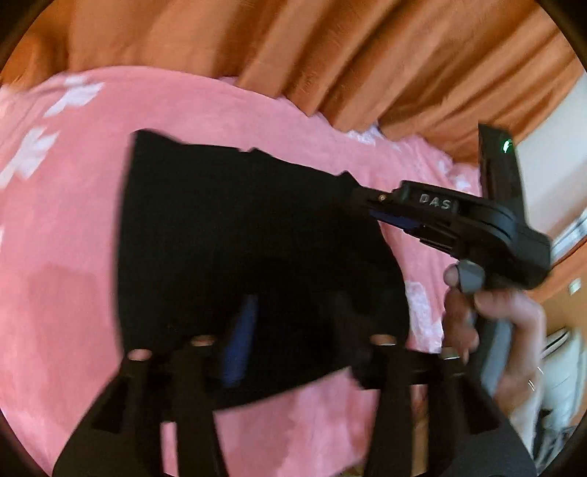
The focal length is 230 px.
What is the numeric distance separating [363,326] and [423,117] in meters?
0.633

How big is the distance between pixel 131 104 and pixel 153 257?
0.833ft

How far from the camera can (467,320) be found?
0.402 ft

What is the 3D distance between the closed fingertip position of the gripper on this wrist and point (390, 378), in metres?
0.083

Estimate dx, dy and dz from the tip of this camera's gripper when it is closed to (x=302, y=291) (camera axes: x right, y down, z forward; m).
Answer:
(0.011, 0.019, 0.099)

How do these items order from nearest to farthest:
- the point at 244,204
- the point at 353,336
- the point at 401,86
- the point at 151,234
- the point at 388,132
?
1. the point at 353,336
2. the point at 151,234
3. the point at 244,204
4. the point at 401,86
5. the point at 388,132

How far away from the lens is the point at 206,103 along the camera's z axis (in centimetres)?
29.8

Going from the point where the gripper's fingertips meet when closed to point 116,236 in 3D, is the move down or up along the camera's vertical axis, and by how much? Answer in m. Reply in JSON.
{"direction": "up", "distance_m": 0.037}

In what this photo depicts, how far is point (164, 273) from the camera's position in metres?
0.175

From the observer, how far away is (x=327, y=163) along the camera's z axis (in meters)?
0.367

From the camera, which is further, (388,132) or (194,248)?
(388,132)

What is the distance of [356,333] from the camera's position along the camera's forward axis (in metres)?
0.078

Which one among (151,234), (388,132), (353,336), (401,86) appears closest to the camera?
(353,336)

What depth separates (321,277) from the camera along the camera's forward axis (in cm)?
24.5

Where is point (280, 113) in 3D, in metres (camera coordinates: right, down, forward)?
(-0.021, -0.234, 0.375)

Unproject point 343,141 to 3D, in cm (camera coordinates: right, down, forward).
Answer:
(10.7, -20.1, 42.8)

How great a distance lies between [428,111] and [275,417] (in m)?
0.702

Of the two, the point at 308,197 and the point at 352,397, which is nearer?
the point at 352,397

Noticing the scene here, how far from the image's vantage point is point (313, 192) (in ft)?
0.968

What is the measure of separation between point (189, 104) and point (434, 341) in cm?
56.0

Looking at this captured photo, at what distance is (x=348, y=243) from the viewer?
0.926 feet

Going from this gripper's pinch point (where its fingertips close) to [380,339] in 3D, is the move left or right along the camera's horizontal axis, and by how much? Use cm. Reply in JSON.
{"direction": "right", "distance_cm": 3.4}

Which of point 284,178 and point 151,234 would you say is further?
point 284,178

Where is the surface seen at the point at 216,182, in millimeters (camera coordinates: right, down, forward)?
(-84, -63, 237)

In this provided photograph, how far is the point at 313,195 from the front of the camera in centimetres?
29.3

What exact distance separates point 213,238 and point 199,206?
38mm

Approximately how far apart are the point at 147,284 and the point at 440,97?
0.706 metres
